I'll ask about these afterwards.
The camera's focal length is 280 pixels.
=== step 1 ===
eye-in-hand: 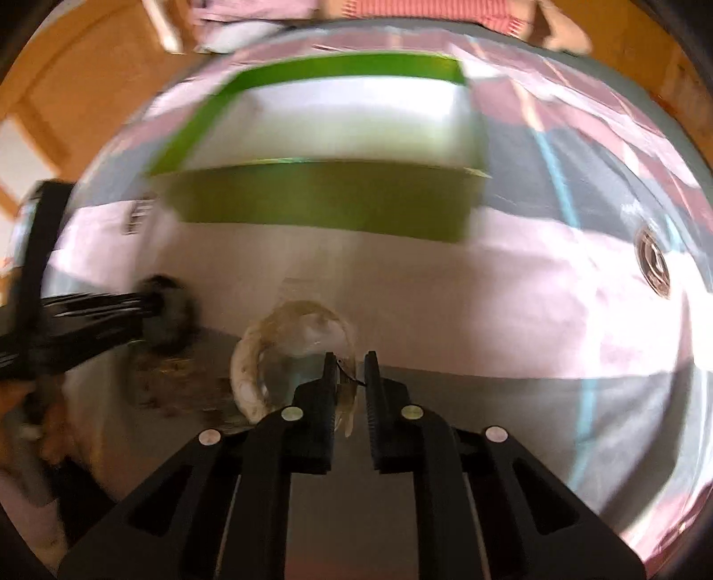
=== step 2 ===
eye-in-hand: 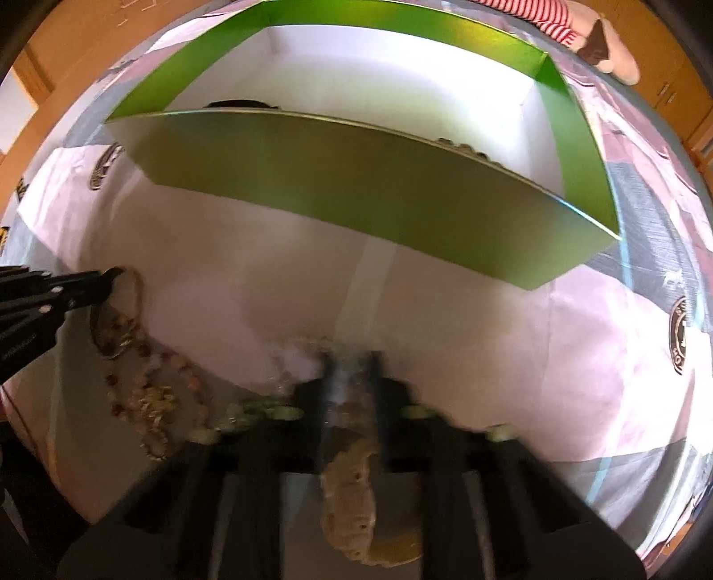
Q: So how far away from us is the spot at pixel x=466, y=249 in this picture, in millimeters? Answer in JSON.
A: {"result_mm": 122}
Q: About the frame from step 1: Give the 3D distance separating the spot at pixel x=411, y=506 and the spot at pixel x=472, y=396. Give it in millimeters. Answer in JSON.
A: {"result_mm": 74}
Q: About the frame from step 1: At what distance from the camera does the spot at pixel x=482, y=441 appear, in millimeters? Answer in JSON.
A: {"result_mm": 63}
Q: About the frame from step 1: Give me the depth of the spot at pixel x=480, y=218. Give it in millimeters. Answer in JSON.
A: {"result_mm": 185}
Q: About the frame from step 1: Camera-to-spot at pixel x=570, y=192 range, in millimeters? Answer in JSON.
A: {"result_mm": 186}
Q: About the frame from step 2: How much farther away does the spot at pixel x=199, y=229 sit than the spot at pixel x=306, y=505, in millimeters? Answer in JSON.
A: {"result_mm": 41}
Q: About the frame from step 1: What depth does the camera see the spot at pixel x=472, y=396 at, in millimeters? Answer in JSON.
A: {"result_mm": 140}
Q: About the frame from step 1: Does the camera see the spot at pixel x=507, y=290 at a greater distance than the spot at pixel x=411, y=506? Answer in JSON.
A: {"result": true}
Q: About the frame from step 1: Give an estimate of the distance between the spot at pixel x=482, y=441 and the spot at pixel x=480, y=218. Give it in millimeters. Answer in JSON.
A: {"result_mm": 167}
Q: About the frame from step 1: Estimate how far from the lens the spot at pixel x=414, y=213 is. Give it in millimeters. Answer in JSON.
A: {"result_mm": 163}
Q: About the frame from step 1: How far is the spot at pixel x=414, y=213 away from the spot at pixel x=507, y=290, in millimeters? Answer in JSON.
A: {"result_mm": 81}
